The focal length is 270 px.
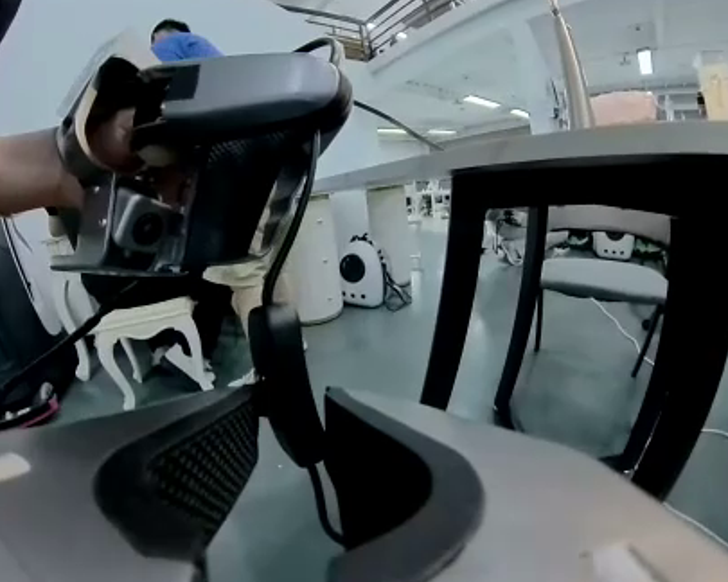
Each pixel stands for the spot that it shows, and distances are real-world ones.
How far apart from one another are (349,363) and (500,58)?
446.3 centimetres

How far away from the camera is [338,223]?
1.811 m

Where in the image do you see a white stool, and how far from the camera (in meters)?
(151, 327), 0.788 meters

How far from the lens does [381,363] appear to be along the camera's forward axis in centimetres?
120.8

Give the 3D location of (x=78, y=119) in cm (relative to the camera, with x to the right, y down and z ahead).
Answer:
(-12.8, -7.8, 6.6)

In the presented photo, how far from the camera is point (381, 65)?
11.424 ft

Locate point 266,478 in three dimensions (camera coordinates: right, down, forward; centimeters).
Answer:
(-24.4, 54.0, 67.0)

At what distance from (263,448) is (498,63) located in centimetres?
511.9

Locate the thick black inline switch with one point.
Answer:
(279, 369)

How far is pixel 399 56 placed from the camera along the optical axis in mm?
3193

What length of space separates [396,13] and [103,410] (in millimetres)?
5707

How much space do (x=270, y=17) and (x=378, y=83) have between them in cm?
288.6

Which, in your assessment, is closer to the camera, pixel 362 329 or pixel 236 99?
pixel 236 99

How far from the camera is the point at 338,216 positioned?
5.933 ft

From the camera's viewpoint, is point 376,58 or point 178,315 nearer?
point 178,315

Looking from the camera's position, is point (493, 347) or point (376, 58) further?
point (376, 58)

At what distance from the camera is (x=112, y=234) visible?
0.311ft

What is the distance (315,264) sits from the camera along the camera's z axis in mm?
1444

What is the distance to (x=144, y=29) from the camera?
2.848 ft
